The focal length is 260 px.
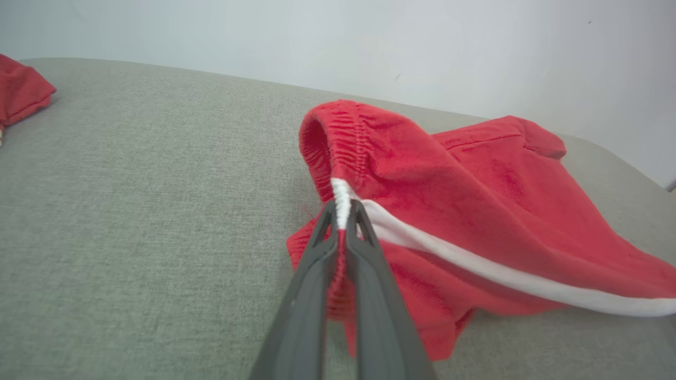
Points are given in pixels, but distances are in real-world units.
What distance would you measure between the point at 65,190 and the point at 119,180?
3.0 cm

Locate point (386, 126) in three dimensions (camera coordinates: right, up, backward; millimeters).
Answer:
(27, 44, -150)

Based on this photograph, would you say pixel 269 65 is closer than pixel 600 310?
No

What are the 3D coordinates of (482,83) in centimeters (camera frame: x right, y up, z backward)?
(33.7, 27.9, -59.4)

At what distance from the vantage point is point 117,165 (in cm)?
17.7

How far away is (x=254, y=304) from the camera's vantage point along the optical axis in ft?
0.440

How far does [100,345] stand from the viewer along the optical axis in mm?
108

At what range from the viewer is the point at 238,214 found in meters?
0.169

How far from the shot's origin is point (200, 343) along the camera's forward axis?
0.118 m

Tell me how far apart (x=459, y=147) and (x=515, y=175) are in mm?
53

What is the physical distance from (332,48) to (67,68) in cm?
41.3

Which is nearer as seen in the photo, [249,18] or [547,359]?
[547,359]

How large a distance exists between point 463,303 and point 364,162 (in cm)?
9.8

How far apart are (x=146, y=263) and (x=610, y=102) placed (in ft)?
3.438

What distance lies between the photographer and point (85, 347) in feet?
0.347

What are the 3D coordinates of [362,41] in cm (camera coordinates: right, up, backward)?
(4.7, 32.3, -51.1)

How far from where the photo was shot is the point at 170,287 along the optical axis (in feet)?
0.427

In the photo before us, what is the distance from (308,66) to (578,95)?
697 mm

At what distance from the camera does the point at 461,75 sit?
0.577 m

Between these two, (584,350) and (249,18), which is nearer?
(584,350)

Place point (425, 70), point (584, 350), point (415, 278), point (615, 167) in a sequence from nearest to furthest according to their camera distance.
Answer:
point (415, 278), point (584, 350), point (615, 167), point (425, 70)

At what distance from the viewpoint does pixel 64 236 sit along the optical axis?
0.135 m

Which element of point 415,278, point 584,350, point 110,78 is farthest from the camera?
point 110,78
